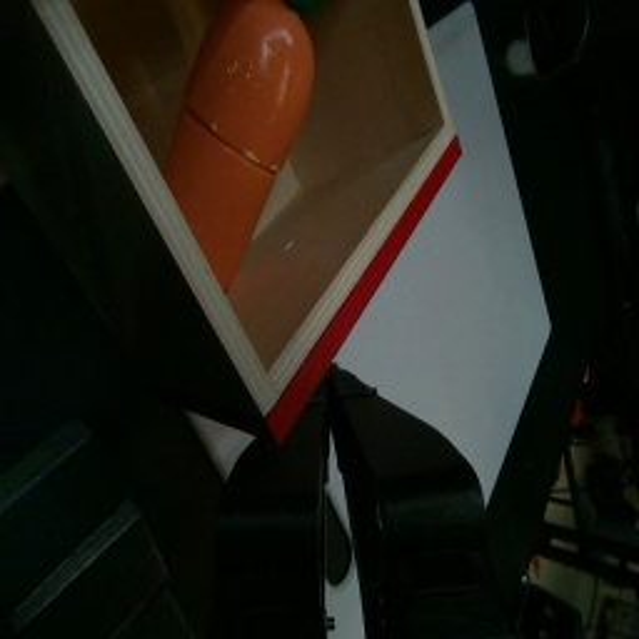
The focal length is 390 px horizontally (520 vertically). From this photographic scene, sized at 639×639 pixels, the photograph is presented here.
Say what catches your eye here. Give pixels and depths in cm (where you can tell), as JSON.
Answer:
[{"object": "white cutting board", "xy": [475, 275], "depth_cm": 34.9}, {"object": "red box", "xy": [378, 275]}]

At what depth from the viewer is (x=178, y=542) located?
18.0 centimetres

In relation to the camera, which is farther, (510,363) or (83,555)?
(510,363)

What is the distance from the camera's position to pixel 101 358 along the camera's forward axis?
163mm

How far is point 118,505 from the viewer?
127mm

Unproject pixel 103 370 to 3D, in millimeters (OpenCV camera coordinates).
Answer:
(-91, 15, 163)

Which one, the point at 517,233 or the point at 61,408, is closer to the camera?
the point at 61,408

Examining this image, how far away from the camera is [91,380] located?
16.0cm

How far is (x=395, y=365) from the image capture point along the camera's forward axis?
0.909 feet

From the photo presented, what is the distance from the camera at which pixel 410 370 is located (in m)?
0.287

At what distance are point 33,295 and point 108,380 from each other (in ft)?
0.121

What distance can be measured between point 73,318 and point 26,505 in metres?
0.063

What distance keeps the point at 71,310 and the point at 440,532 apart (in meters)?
0.153

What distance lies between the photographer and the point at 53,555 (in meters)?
0.116

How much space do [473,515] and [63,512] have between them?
117 mm

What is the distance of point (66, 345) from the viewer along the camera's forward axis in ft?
0.509

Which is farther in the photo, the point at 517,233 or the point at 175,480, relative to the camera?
the point at 517,233

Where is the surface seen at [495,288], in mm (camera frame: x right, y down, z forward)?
(167, -25, 373)
